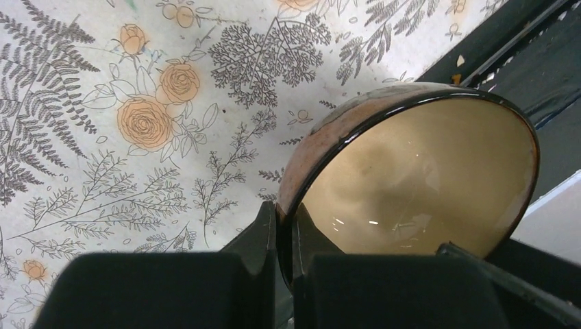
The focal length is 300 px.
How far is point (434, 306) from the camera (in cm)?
3.1
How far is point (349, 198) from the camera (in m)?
0.18
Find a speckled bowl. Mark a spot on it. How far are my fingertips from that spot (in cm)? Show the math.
Where the fingertips would meet: at (287, 204), depth ~ 14.9 cm
Speckled bowl: at (412, 169), depth ~ 17.5 cm
Ahead = object depth - fingertip depth = 17.5 - 14.9 = 2.6 cm
Right of the fingertips ~ 7.4 cm
Down from the fingertips ~ -1.8 cm
Straight-line distance = sqrt(ahead**2 + right**2 + down**2) = sqrt(2.6**2 + 7.4**2 + (-1.8)**2) = 8.0 cm
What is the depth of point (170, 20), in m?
0.19
